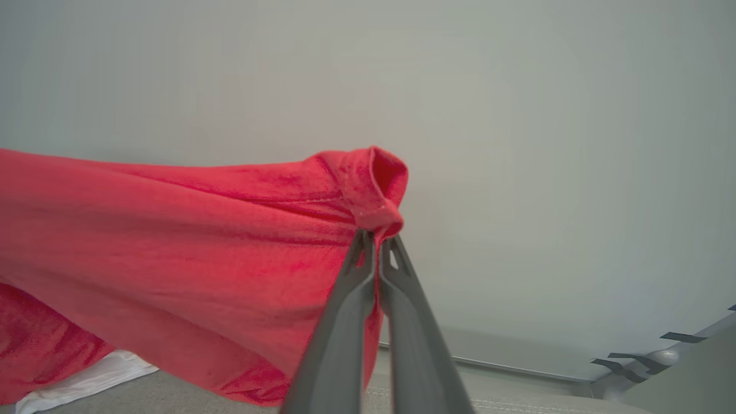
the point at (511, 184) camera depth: 27.3 cm
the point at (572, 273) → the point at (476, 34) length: 31.7 cm
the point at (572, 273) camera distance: 35.1 cm
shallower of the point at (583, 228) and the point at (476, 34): the point at (476, 34)
